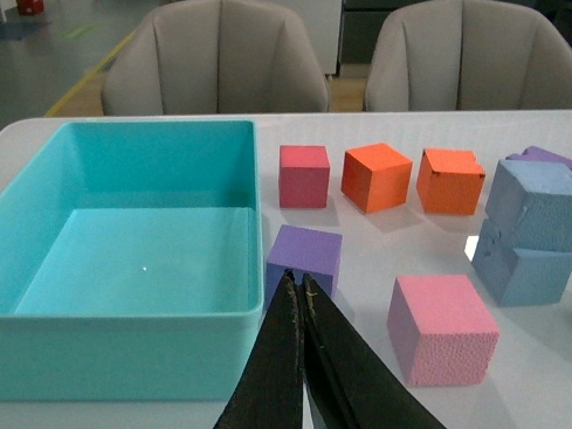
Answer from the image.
Quick one: the teal bin near column 105, row 281 or the pink block near column 443, row 331, which is farther out from the camera?
The teal bin
How wide does the pink block near column 443, row 331 measure?
About 8.7cm
Tell me how far it is between the teal bin near column 105, row 281 and the blue block near column 539, row 202.
About 41.1cm
